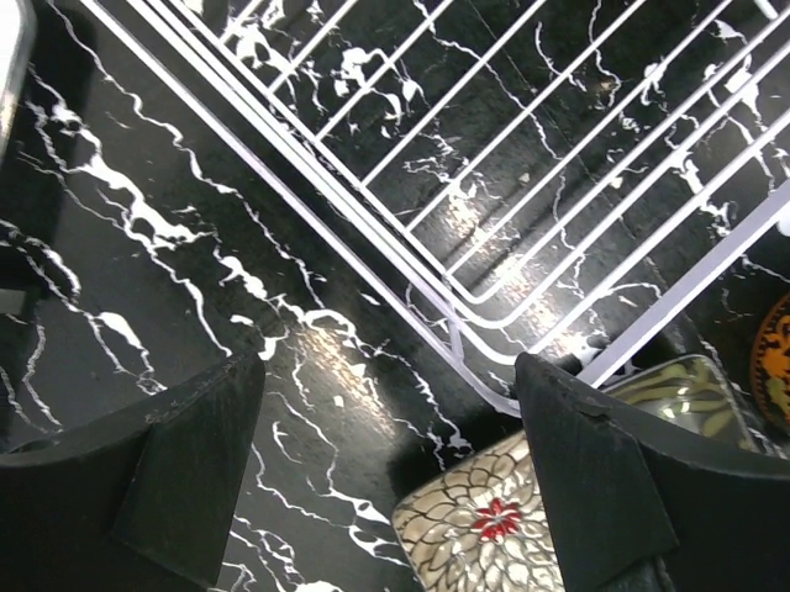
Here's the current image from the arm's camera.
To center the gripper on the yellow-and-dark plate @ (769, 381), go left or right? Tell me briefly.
To line up with the yellow-and-dark plate @ (769, 381), the gripper must shift right.
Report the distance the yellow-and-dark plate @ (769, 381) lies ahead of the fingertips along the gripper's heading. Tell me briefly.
The approach-axis offset between the TCP and the yellow-and-dark plate @ (769, 381) is 2.1 in.
